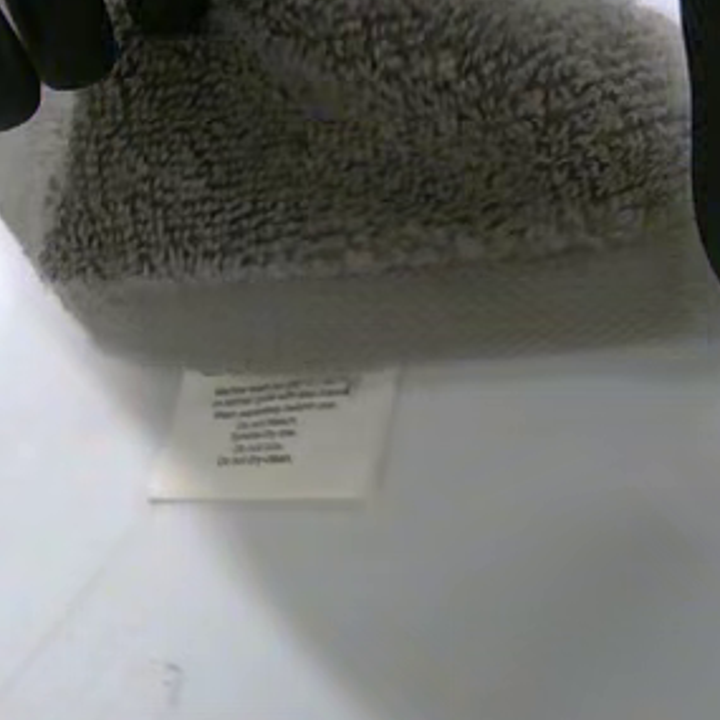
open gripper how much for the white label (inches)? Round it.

1 inch

